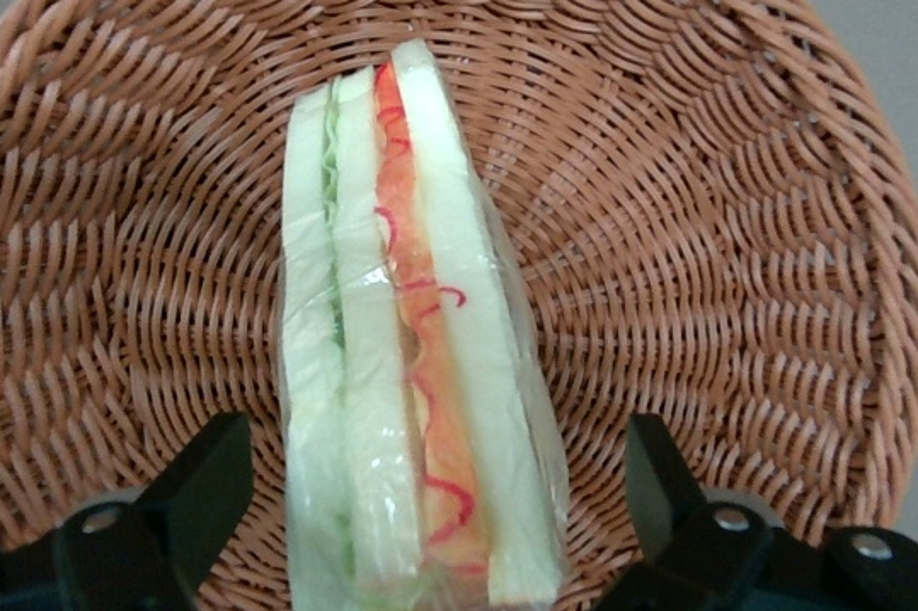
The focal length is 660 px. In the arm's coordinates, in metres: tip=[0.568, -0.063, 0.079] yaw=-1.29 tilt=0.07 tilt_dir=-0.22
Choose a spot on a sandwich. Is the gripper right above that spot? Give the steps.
Sandwich: pixel (413, 342)
Where the gripper would land: (444, 427)
Error right in the picture ≈ -0.005 m
Error up in the picture ≈ 0.030 m
Picture right, in the arm's axes = (cos(yaw), sin(yaw)) = (cos(-1.29), sin(-1.29)) = (0.277, -0.961)
Picture up, in the arm's axes = (-sin(yaw), cos(yaw)) = (0.961, 0.277)
Move = error right × picture right + error up × picture up = -0.005 × (0.277, -0.961) + 0.030 × (0.961, 0.277) = (0.027, 0.013) m
Goal = tip + move = (0.568, -0.063) + (0.027, 0.013) = (0.595, -0.050) m
Length of the move = √(0.027² + 0.013²) = 0.030 m
Lined up (within 0.02 m)? 0.030 ≥ 0.02, so no
